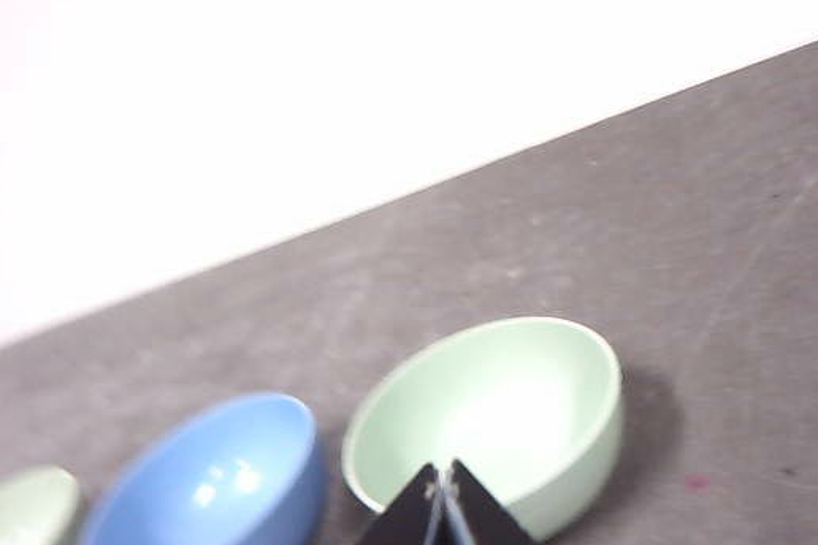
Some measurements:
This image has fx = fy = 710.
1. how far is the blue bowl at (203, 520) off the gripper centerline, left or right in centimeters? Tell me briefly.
Best guess: 14.3 centimetres left.
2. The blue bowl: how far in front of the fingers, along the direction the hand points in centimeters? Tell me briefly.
About 24.8 centimetres along the axis.
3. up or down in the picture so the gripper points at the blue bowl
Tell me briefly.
Down, in the camera frame.
